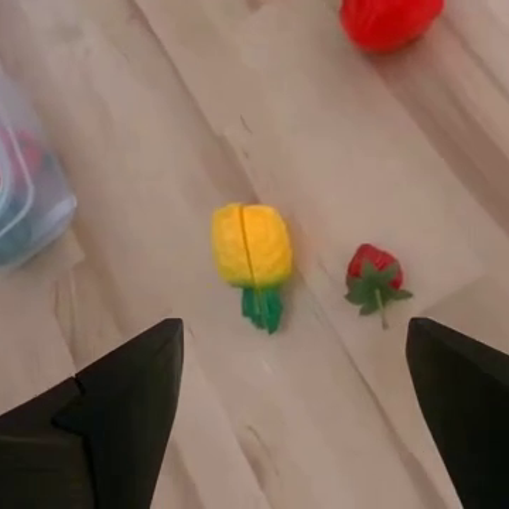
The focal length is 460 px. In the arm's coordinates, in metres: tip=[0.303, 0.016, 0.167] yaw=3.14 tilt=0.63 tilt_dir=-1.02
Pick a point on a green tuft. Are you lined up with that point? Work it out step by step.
Green tuft: at (262, 307)
Where the gripper would land if lowered vertically: (385, 336)
Error right in the picture ≈ -0.069 m
Error up in the picture ≈ 0.017 m
Picture right, in the arm's axes = (cos(yaw), sin(yaw)) = (cos(3.14), sin(3.14)) = (-1.000, 0.002)
Picture up, in the arm's axes = (-sin(yaw), cos(yaw)) = (-0.002, -1.000)
Move = error right * picture right + error up * picture up = -0.069 * (-1.000, 0.002) + 0.017 * (-0.002, -1.000) = (0.069, -0.017) m
Target = tip + move = (0.303, 0.016) + (0.069, -0.017) = (0.372, -0.001) m
Length of the move = sqrt(0.069^2 + (-0.017)^2) = 0.071 m
Lined up (within 0.02 m)? 0.071 >= 0.02, so no
